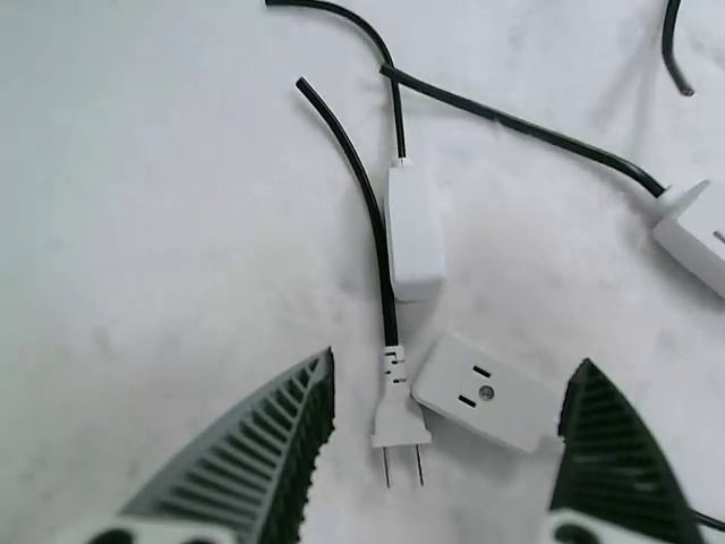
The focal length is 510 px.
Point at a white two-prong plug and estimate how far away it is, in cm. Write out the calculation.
Pixel: (399, 414)
Endpoints: (373, 425), (420, 411)
Apparent size = sqrt((420 - 373)^2 + (425 - 411)^2) = 49 px
True size ≈ 1.8 cm
Depth = focal length * true size / apparent size = 510 * 1.8 / 49 = 18.7 cm
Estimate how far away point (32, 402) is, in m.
0.204
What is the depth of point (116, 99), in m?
0.215
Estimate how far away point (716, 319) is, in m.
0.193
